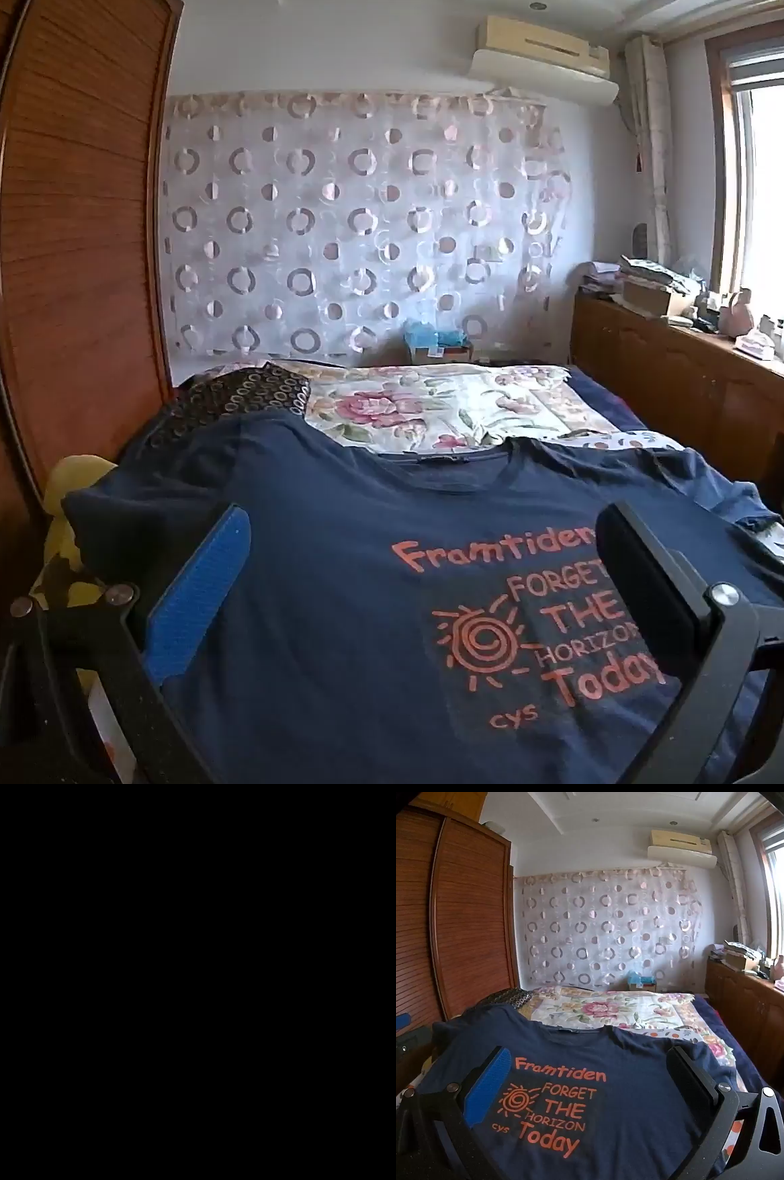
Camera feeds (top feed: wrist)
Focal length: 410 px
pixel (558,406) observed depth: 49.2 in
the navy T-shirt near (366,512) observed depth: 14.5 in
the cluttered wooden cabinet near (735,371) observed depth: 45.4 in
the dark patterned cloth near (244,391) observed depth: 17.7 in
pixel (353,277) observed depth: 80.8 in
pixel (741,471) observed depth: 43.6 in
